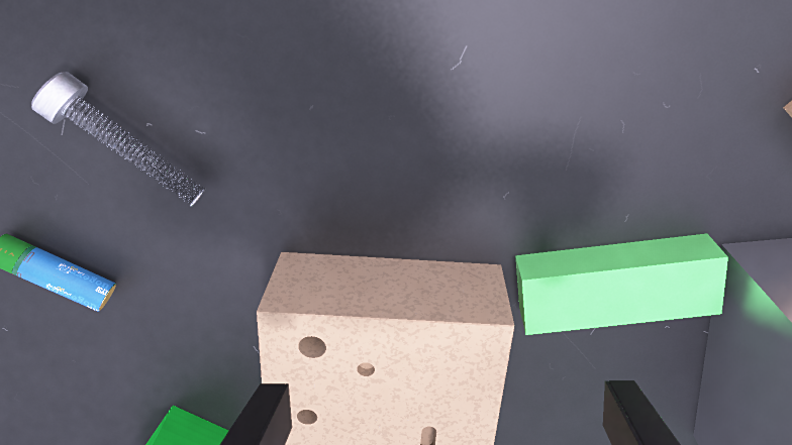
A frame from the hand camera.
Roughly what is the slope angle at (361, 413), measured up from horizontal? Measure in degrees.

0 degrees

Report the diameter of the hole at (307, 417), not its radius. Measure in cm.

0.9 centimetres

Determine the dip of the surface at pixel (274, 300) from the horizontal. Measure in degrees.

90 degrees

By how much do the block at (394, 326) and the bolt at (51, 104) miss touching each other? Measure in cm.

4.3 centimetres

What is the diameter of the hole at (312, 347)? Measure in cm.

1.1 centimetres

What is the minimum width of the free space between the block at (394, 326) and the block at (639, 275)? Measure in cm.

0.7 centimetres

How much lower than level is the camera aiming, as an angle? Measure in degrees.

61 degrees

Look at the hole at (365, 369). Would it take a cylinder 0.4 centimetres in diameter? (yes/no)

Yes

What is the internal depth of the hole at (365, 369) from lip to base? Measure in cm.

0.4 centimetres

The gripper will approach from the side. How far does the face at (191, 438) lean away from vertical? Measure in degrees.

0 degrees

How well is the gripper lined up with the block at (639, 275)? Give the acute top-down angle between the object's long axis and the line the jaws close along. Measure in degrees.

6 degrees

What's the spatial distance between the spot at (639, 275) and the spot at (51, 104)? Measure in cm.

24.1 centimetres

